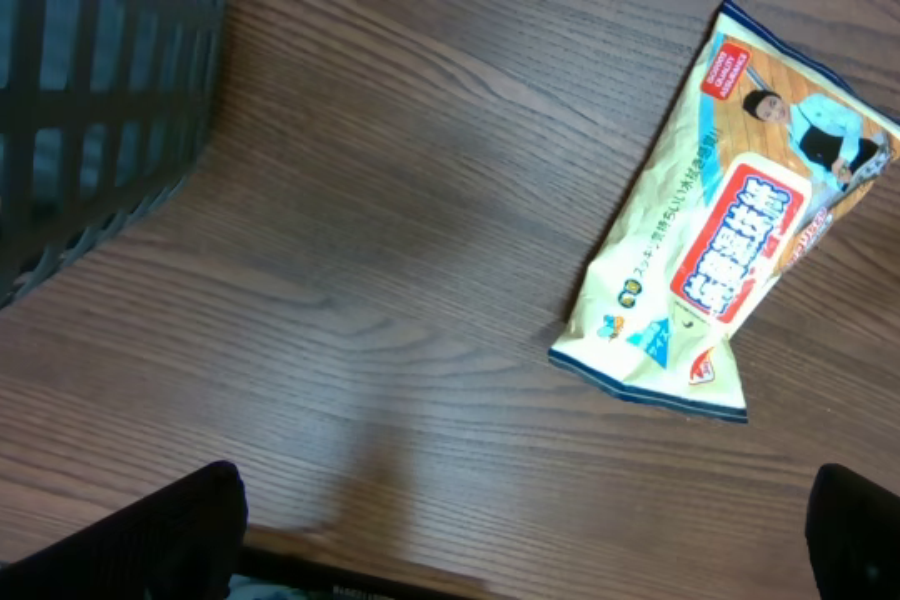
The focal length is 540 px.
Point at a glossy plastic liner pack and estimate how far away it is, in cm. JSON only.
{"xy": [774, 150], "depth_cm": 30.2}
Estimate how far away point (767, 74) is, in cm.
30.5
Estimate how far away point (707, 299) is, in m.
0.322
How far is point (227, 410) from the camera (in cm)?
34.8
